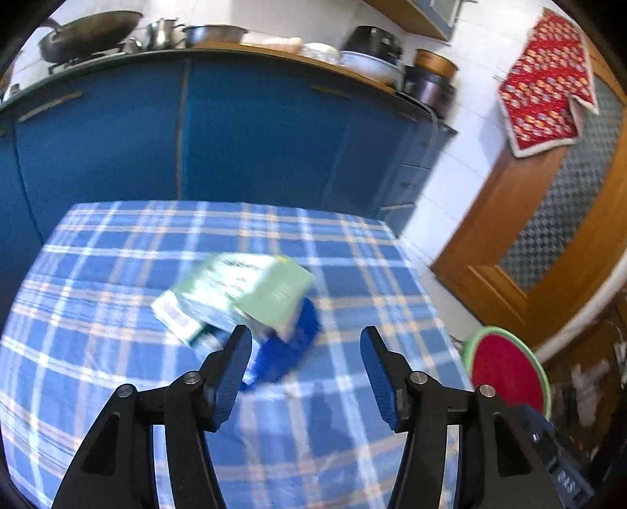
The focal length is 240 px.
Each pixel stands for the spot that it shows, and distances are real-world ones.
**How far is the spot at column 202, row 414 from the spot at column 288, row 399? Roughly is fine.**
13 centimetres.

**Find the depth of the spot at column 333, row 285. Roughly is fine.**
28 centimetres.

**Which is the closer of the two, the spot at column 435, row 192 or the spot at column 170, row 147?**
The spot at column 170, row 147.

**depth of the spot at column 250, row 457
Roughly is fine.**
13 centimetres.

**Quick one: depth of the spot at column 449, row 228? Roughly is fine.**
120 centimetres.

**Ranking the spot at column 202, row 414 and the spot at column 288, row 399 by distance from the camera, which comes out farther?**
The spot at column 288, row 399.

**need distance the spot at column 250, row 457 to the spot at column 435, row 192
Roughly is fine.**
142 centimetres.

